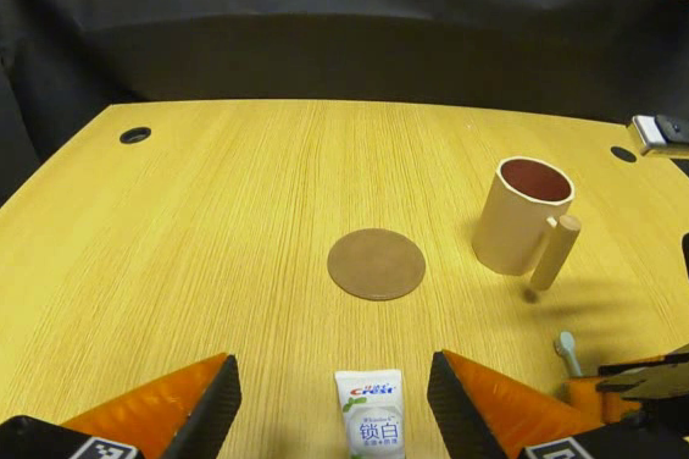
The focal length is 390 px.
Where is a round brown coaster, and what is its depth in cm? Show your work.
Location: (376, 263)
Edge pixels: (327, 264), (424, 264)
Size in pixels = 424 - 327 = 97 px
Actual size ≈ 9.0 cm
Distance = focal length * actual size / size in pixels = 390 * 9.0 / 97 = 36.2 cm
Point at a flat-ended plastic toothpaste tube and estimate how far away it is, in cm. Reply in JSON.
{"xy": [371, 391], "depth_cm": 24.3}
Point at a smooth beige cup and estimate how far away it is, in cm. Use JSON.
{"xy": [527, 230], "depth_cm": 30.6}
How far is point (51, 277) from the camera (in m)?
0.306
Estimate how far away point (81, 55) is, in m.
0.555
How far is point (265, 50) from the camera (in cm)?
58.3
